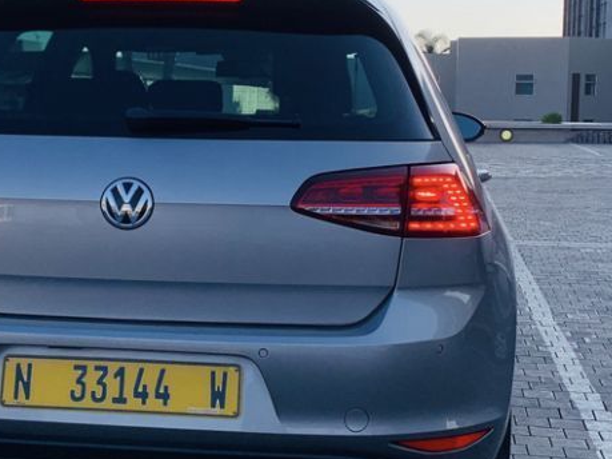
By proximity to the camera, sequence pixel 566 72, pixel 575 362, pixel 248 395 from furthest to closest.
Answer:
pixel 566 72
pixel 575 362
pixel 248 395

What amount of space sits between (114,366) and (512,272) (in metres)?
1.22

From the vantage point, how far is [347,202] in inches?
102

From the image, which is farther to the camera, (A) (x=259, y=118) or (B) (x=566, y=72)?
(B) (x=566, y=72)

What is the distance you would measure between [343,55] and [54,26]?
0.80m

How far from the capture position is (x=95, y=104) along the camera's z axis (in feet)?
8.85

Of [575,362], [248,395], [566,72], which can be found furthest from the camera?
[566,72]

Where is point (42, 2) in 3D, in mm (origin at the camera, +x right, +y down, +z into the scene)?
(-736, -635, 2906)

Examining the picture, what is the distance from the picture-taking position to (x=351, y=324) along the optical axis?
8.51 ft

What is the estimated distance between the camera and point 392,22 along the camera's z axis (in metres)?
3.02

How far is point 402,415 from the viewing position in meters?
2.61

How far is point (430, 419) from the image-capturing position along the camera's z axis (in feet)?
8.68

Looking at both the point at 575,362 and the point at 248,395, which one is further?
the point at 575,362

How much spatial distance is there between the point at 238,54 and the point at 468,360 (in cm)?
102

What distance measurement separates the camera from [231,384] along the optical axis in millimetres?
2546

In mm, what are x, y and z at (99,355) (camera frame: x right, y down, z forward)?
(-499, 305, 2559)

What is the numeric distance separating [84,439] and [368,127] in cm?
104

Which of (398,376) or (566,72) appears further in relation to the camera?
(566,72)

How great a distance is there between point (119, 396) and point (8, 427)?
0.29 m

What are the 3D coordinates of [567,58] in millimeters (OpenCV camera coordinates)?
(13393, -8829, 55692)

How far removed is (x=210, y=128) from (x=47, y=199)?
44 centimetres

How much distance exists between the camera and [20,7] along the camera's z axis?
2.92 metres

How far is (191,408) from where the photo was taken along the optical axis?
254cm
